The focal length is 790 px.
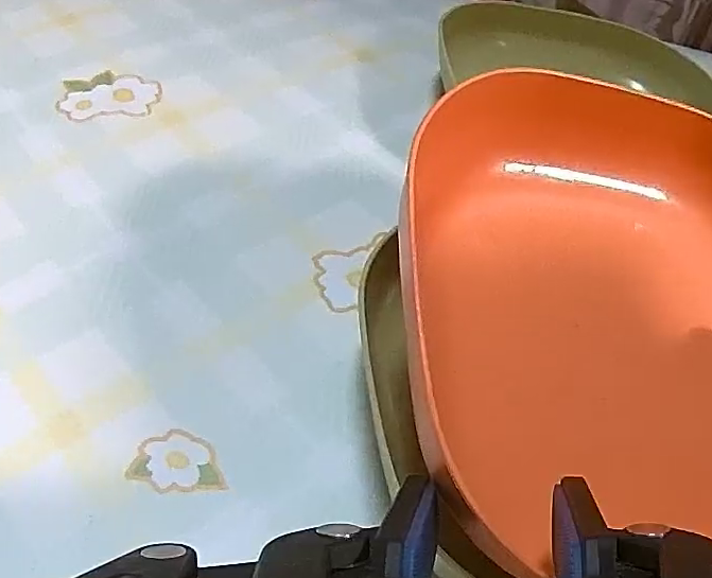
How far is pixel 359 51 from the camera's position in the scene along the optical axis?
0.39m

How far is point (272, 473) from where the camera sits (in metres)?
0.21

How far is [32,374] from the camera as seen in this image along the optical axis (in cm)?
22.4

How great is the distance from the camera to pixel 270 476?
0.21 meters

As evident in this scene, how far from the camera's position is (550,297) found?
0.21 meters

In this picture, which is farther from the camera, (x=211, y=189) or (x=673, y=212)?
(x=211, y=189)

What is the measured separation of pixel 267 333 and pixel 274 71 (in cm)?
16.0

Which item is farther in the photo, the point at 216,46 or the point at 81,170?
the point at 216,46

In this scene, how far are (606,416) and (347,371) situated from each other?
8.3 centimetres

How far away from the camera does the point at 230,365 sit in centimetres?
23.8

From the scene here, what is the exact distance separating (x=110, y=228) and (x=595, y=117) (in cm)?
16.7

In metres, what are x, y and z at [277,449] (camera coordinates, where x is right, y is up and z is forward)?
(-0.023, -0.044, 0.219)

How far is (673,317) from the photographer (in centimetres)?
21.2

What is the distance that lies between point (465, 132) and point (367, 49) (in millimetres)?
197

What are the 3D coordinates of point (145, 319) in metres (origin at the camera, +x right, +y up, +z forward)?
(-0.067, -0.009, 0.245)

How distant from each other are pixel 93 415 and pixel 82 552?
43mm

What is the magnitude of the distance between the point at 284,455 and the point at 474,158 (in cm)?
9.7

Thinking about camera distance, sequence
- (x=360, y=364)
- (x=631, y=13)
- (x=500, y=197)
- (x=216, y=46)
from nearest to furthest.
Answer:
(x=500, y=197) → (x=360, y=364) → (x=216, y=46) → (x=631, y=13)

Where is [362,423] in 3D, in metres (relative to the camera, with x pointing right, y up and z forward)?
(0.001, -0.039, 0.229)

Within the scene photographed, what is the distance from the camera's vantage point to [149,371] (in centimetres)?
23.1

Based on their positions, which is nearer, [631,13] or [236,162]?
[236,162]

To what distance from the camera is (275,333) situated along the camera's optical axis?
0.25 meters

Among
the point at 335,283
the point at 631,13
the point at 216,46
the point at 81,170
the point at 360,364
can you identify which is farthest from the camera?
the point at 631,13
